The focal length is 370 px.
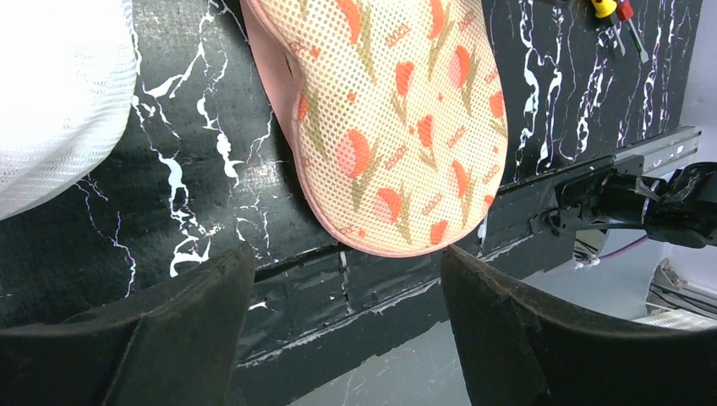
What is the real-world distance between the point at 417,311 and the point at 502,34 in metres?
0.274

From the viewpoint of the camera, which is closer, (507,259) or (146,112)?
(146,112)

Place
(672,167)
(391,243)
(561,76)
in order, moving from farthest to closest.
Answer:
(672,167) > (561,76) > (391,243)

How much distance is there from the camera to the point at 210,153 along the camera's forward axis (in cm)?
23.0

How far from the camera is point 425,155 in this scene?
0.856 ft

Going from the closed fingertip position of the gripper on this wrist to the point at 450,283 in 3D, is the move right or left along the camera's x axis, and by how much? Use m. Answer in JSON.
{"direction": "right", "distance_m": 0.039}

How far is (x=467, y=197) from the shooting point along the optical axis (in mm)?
289

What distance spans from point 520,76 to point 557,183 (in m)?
0.153

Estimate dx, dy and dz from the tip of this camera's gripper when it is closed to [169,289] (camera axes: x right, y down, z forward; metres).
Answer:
(-0.045, 0.004, -0.055)

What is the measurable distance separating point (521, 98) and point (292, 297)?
0.294 metres

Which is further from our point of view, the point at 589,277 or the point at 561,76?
the point at 589,277

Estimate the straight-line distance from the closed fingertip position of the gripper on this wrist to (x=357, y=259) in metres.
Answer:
0.166

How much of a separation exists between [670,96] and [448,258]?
0.617m

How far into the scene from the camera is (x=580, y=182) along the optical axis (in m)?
0.449

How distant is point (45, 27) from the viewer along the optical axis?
0.338ft

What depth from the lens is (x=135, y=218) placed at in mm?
217

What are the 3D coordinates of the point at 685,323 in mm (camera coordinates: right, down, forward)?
(623, 219, 675)

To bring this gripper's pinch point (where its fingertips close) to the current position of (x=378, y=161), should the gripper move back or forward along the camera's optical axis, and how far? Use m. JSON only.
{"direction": "forward", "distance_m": 0.089}

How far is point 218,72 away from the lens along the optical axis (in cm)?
22.1

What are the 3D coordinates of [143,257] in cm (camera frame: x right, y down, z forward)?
(-12.9, 3.2, 22.4)

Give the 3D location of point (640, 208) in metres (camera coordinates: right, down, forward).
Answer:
(0.338, 0.002, 0.423)

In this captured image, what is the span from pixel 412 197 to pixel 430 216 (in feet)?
0.082

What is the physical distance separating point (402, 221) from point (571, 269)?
370 mm

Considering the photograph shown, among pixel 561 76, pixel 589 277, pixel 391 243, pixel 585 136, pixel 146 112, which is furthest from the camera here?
pixel 589 277

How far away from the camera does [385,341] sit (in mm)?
349

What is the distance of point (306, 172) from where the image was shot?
22.9 centimetres

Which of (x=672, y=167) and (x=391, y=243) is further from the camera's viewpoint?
(x=672, y=167)
